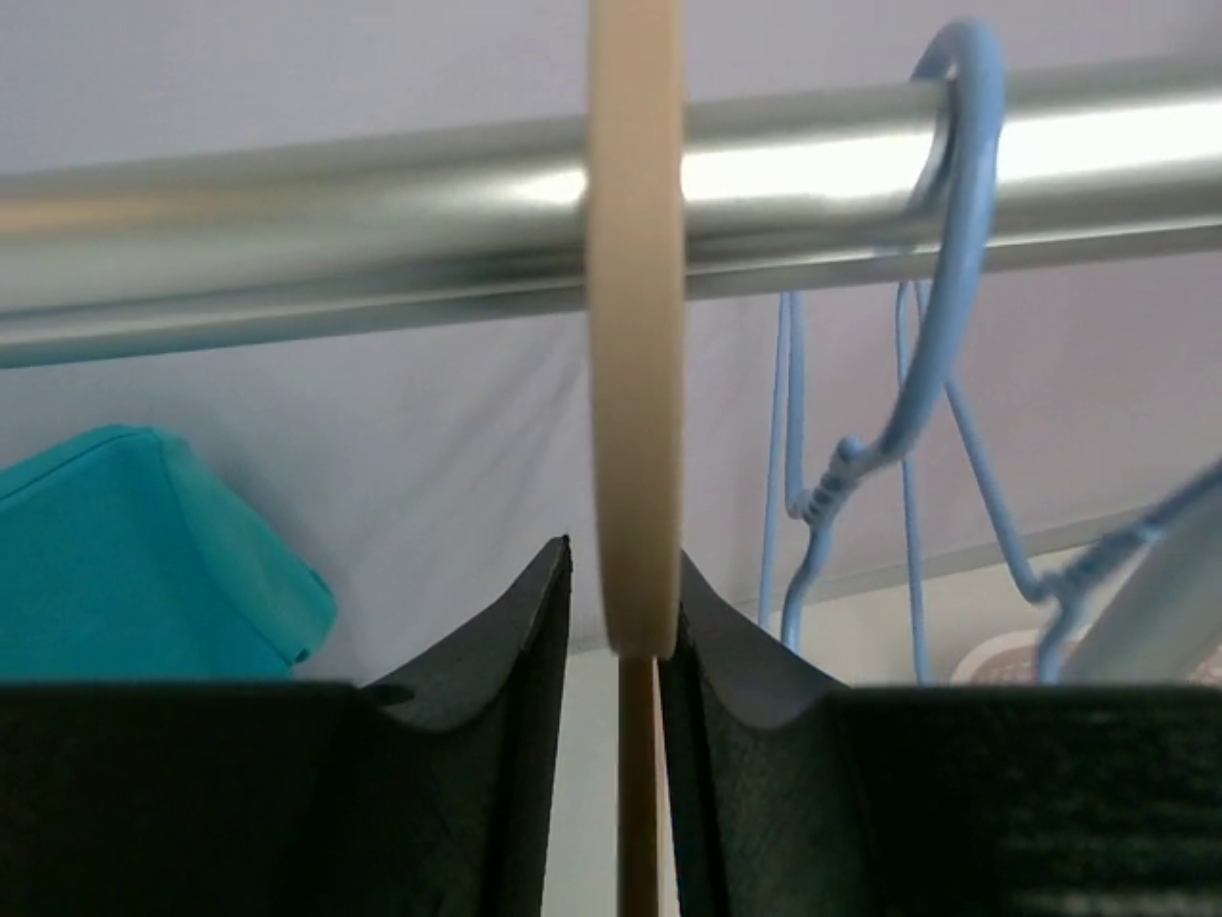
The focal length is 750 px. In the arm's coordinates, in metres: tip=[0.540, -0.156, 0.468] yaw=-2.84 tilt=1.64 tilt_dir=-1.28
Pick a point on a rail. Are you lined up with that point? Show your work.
Rail: pixel (287, 239)
Spot straight below the gripper: (608, 553)
Offset right in the picture ≈ -0.031 m
Offset up in the picture ≈ -0.007 m (as if seen from straight overhead; perspective puts the point's pixel above the landing spot)
Picture right, in the arm's axes = (cos(yaw), sin(yaw)) = (cos(-2.84), sin(-2.84)) = (-0.955, -0.297)
Picture up, in the arm's axes = (-sin(yaw), cos(yaw)) = (0.297, -0.955)
Move = offset right × picture right + offset up × picture up = -0.031 × (-0.955, -0.297) + (-0.007) × (0.297, -0.955) = (0.028, 0.016) m
Target = tip + move = (0.540, -0.156) + (0.028, 0.016) = (0.568, -0.140) m
Distance to move = √(0.028² + 0.016²) = 0.032 m
Lined up (within 0.02 m)? 0.032 ≥ 0.02, so no
